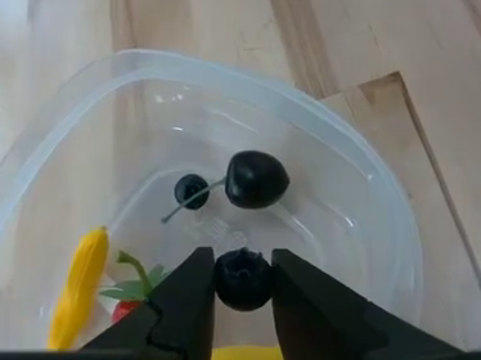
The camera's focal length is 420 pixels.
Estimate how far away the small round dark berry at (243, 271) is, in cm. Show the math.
Actual size ≈ 1.5 cm
Edge pixels: (243, 247), (243, 311)
Size in the image = 311 - 247 = 64 px
Distance = focal length · actual size / size in the image = 420 · 1.5 / 64 = 9.8 cm
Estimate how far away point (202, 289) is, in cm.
7.9
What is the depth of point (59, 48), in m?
0.283
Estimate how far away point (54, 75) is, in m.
0.275
